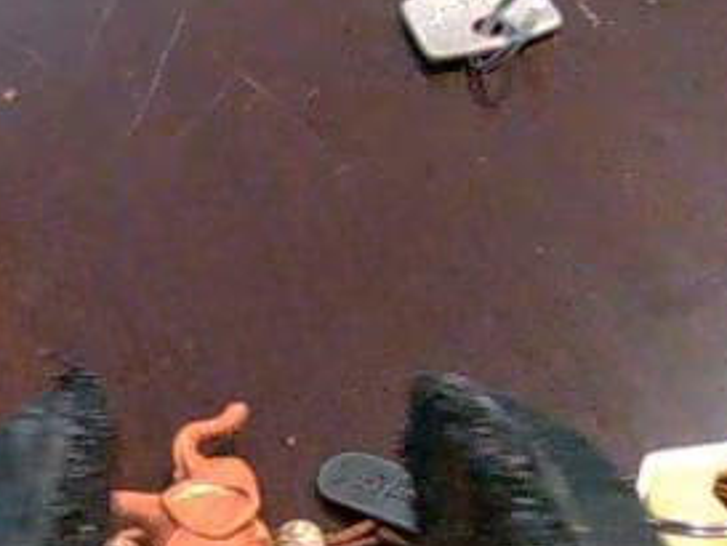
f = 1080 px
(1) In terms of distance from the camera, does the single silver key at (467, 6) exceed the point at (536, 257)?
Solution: yes
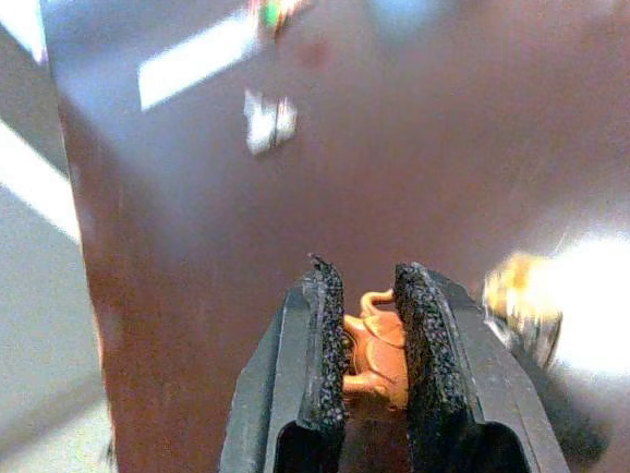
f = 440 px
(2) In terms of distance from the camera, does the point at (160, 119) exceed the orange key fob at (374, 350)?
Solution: yes
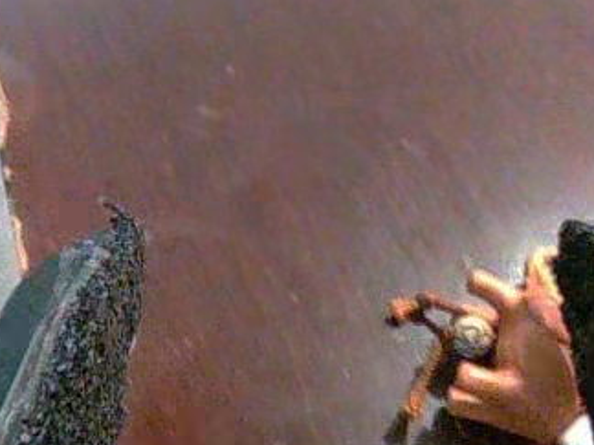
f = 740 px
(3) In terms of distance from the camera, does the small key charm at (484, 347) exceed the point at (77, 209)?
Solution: no
